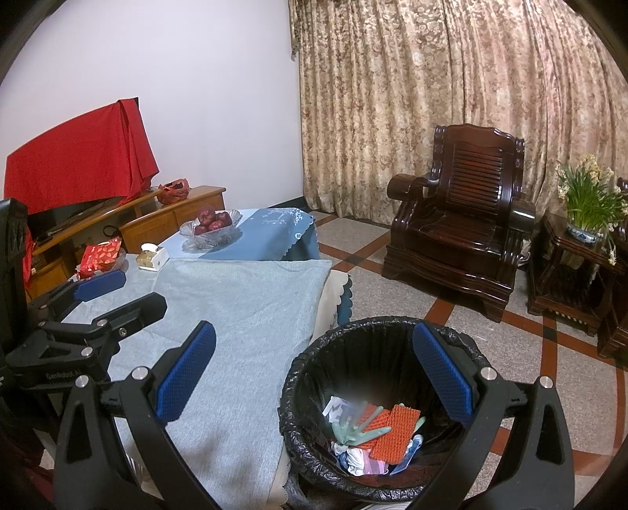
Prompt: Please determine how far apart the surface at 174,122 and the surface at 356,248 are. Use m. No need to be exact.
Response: 1.82 metres.

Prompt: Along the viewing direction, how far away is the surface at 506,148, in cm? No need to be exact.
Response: 111 centimetres.

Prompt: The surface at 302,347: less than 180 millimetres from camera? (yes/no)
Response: No.

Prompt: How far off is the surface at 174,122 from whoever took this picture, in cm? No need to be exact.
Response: 147 centimetres.

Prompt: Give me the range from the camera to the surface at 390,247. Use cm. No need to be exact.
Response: 139 centimetres.

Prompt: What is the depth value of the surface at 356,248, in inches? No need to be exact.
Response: 73 inches.

